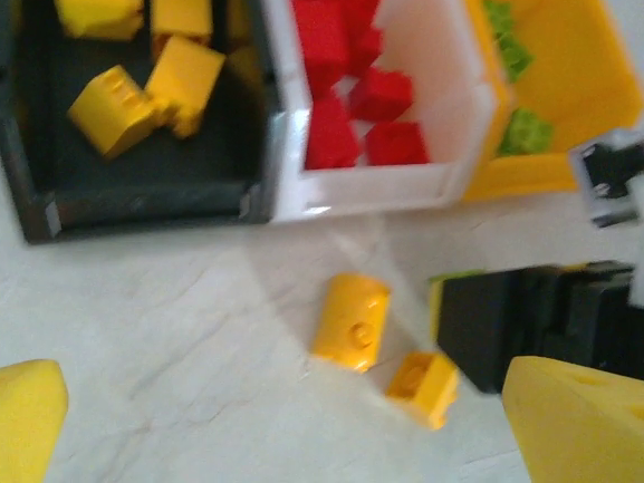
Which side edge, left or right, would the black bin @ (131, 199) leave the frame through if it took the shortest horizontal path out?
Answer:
Left.
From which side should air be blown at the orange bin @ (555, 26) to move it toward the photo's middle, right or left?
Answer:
Right.
